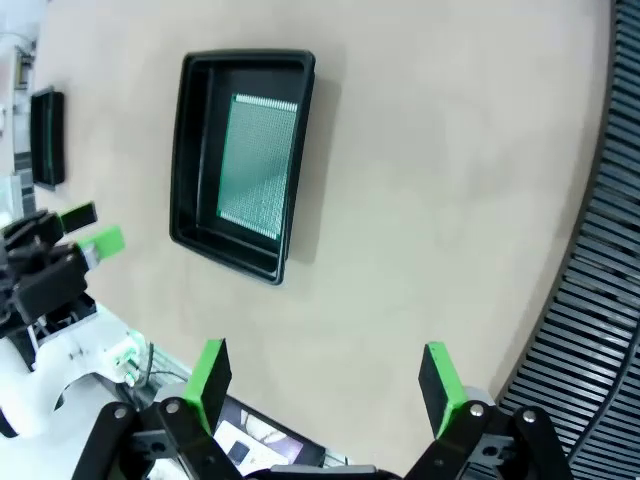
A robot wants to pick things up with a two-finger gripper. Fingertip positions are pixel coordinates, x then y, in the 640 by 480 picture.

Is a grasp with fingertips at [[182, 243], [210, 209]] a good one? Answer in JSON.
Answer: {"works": true}

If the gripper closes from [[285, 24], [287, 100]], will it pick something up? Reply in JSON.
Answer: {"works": false, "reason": "off_balance"}

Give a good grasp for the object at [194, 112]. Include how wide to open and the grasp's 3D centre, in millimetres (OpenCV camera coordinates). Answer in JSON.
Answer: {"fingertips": [[265, 93], [308, 28]], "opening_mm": 66, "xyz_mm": [-27, -152, 260]}

